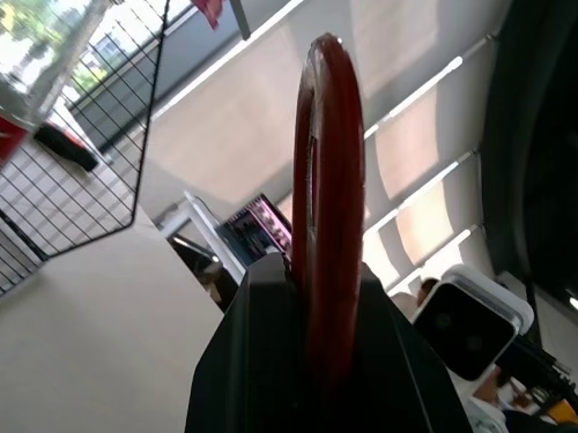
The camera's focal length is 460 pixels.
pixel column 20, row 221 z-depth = 34.9 cm
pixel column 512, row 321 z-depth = 21.6 cm
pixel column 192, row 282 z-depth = 65.2 cm
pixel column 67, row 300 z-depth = 33.0 cm
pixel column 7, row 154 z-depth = 18.0 cm
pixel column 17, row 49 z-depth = 16.7 cm
